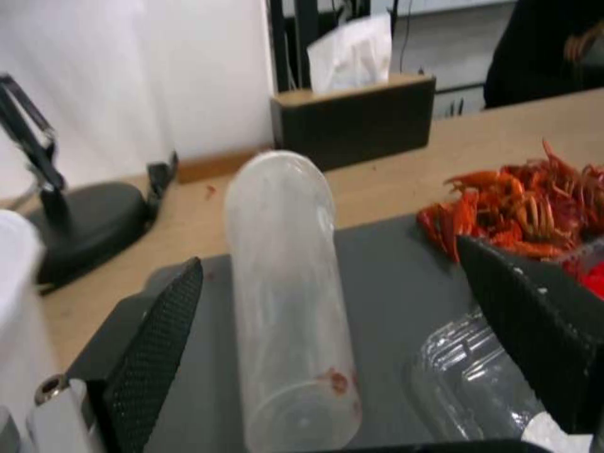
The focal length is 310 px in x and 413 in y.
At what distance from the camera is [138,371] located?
7.7 centimetres

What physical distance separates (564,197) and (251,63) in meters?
0.37

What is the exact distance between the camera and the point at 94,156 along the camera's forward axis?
43.7 cm

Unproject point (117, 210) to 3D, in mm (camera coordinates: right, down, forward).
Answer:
(-218, -16, 360)

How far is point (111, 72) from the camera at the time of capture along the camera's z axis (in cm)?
40.0

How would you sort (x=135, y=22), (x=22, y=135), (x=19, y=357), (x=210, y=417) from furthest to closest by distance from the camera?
1. (x=135, y=22)
2. (x=22, y=135)
3. (x=210, y=417)
4. (x=19, y=357)

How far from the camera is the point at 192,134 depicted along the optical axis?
44.2cm

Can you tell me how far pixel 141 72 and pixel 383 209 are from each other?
343 millimetres

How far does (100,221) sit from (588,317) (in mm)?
404

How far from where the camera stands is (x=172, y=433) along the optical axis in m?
0.20

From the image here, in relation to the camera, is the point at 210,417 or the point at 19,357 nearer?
the point at 19,357

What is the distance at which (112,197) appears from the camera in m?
0.38

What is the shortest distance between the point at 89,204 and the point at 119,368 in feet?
1.24

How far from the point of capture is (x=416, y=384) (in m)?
0.20

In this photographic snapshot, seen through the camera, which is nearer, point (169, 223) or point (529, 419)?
point (529, 419)

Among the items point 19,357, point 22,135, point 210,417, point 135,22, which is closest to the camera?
point 19,357

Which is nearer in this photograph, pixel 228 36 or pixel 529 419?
pixel 529 419

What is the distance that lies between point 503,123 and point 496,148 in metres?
0.09

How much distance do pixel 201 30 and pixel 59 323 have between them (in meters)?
0.30

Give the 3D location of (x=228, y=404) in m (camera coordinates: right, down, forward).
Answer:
(-0.050, 0.089, 0.206)

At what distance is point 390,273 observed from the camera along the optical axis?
273mm

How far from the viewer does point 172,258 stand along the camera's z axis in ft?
1.10

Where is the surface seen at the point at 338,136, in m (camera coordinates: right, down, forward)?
(0.051, -0.093, 0.413)
